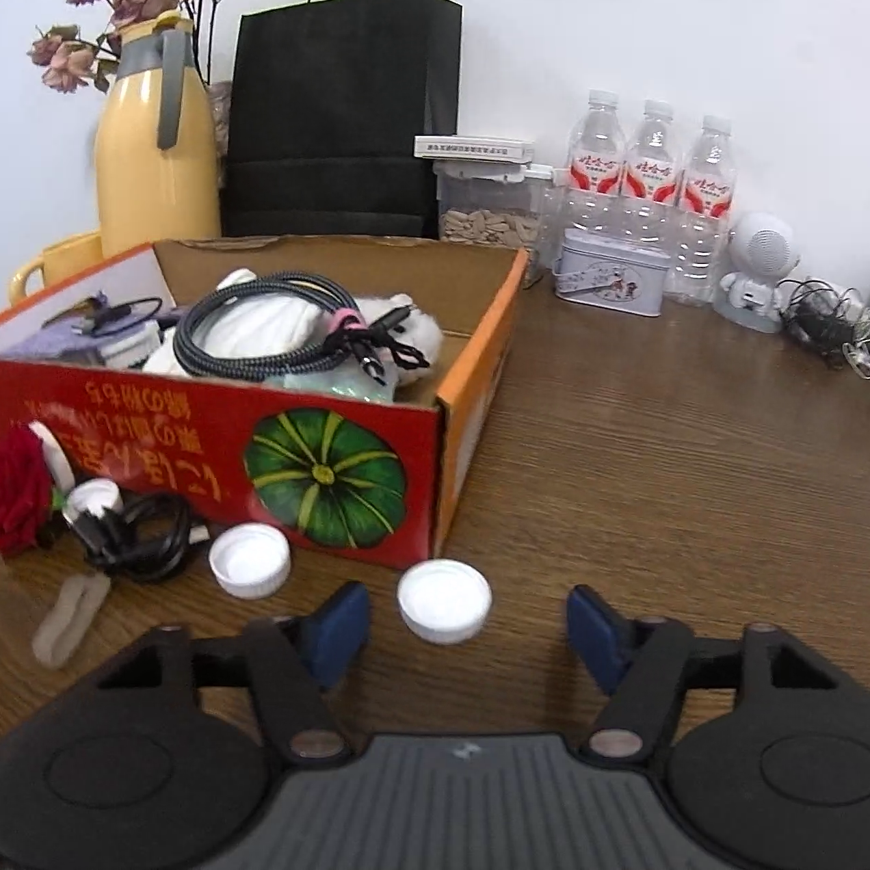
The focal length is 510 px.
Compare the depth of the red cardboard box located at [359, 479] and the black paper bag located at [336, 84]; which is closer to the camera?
The red cardboard box

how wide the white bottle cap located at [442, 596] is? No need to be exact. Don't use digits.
Three centimetres

